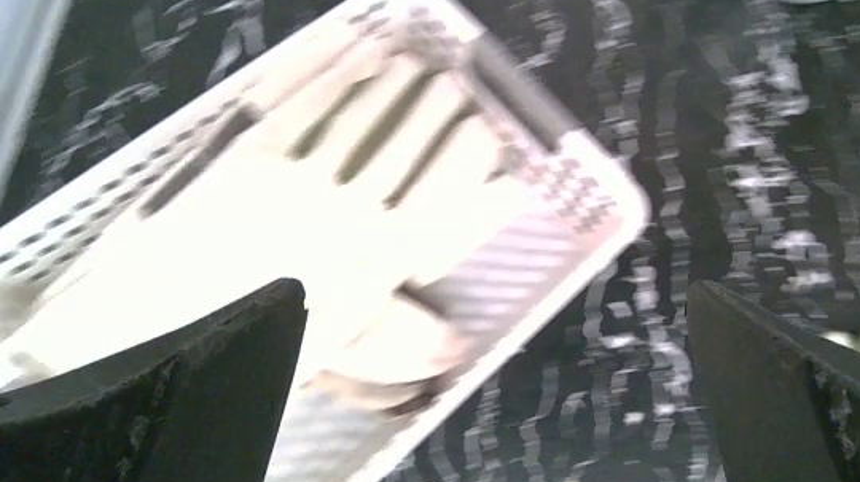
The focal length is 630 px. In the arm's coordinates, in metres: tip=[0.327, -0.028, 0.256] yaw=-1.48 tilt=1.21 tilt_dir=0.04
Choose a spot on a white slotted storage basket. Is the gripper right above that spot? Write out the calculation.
White slotted storage basket: at (338, 449)
Spot straight below the gripper: (445, 372)
Offset right in the picture ~ -0.057 m
Offset up in the picture ~ -0.041 m
Picture right, in the arm's axes = (cos(yaw), sin(yaw)) = (cos(-1.48), sin(-1.48)) = (0.091, -0.996)
Picture up, in the arm's axes = (-sin(yaw), cos(yaw)) = (0.996, 0.091)
Move = offset right * picture right + offset up * picture up = -0.057 * (0.091, -0.996) + (-0.041) * (0.996, 0.091) = (-0.046, 0.053) m
New position = tip + move = (0.327, -0.028) + (-0.046, 0.053) = (0.281, 0.025) m
Length of the move = sqrt((-0.046)**2 + 0.053**2) = 0.070 m
Lined up (within 0.02 m)? 0.070 >= 0.02, so no
